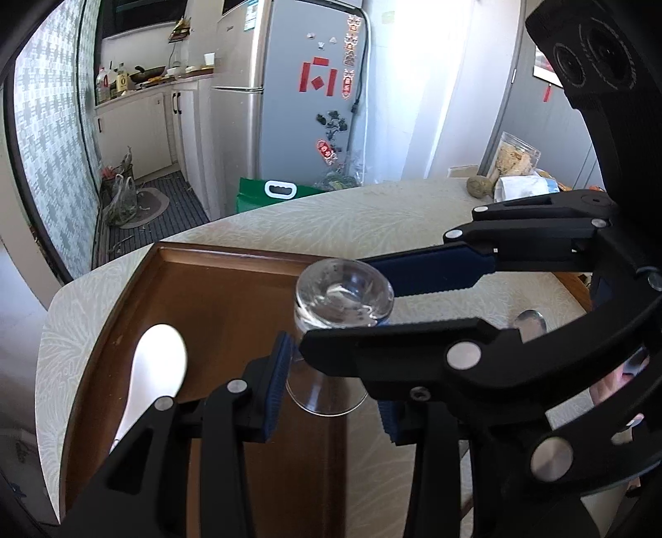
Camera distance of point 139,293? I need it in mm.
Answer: 168 mm.
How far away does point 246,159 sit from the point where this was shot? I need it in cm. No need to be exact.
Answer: 70 cm.
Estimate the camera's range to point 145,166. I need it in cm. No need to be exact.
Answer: 141 cm.
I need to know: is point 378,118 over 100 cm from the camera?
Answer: Nope.
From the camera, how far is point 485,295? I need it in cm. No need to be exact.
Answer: 24 cm.
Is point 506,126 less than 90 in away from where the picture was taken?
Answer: Yep.
